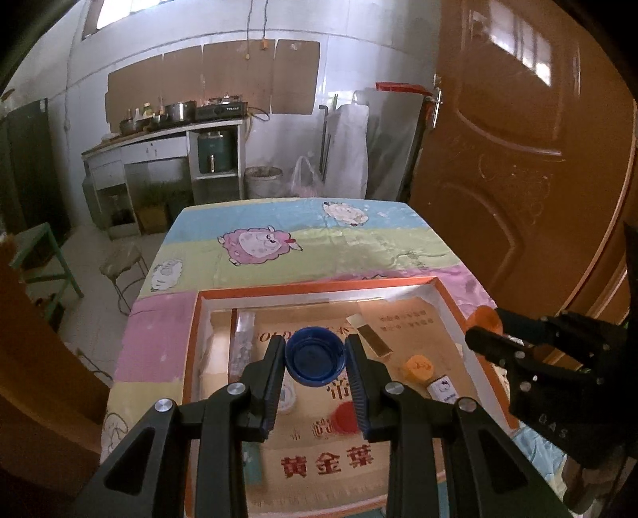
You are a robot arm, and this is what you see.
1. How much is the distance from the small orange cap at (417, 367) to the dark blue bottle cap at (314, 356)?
about 15.4 cm
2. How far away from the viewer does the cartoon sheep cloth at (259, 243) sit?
about 38.3 cm
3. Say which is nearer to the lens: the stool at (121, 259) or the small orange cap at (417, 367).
the small orange cap
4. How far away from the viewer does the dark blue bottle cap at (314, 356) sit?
about 11.3 cm
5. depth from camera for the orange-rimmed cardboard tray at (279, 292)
about 26.9 cm
